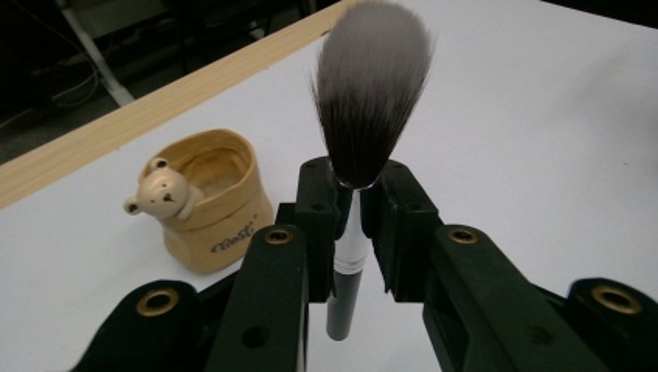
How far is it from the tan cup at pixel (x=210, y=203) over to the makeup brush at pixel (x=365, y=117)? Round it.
Around 16 cm.
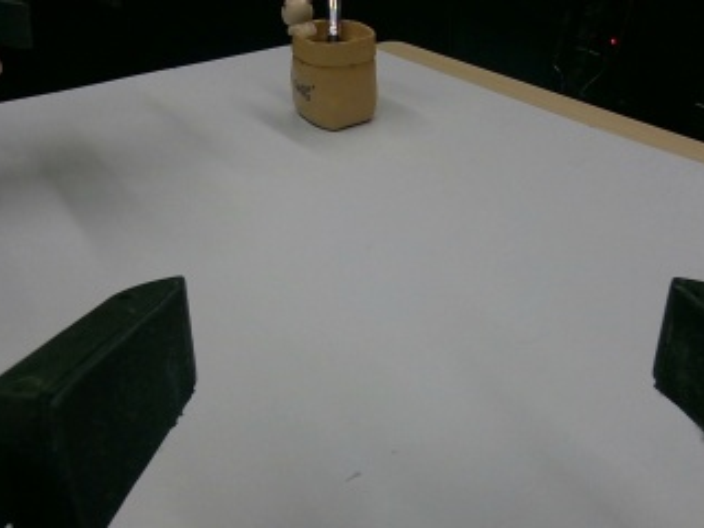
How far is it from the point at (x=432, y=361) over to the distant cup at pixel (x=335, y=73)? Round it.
Around 28 cm.
